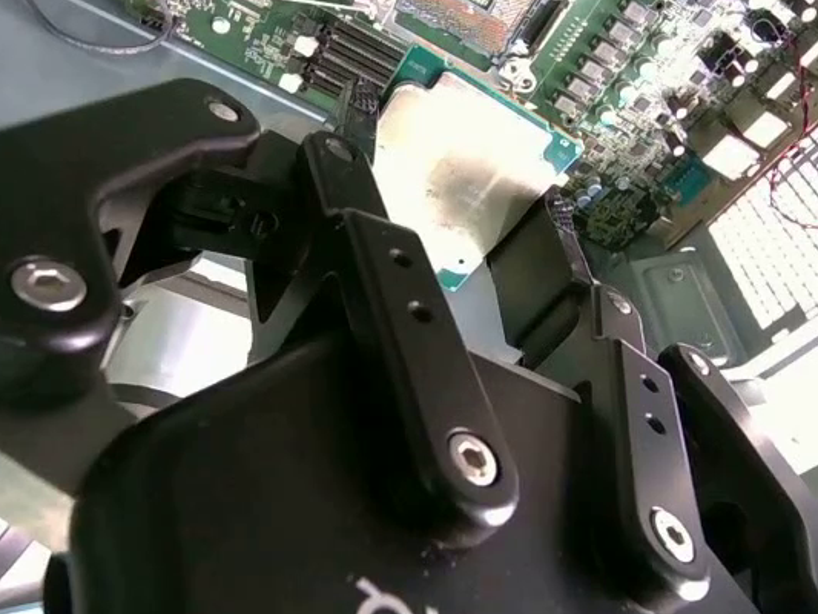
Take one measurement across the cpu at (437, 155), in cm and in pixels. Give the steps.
True span: about 4.4 cm
Endpoints: (387, 108), (513, 225)
Apparent span = sqrt((513 - 387)^2 + (225 - 108)^2) = 172 px
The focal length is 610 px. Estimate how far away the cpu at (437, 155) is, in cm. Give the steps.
Depth = focal length * true span / apparent span = 610 * 4.4 / 172 = 15.6 cm
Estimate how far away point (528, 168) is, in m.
0.152
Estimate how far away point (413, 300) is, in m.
0.087
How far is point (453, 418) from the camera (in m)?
0.073
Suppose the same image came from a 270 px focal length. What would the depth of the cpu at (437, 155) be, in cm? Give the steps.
Depth = focal length * true span / apparent span = 270 * 4.4 / 172 = 6.9 cm
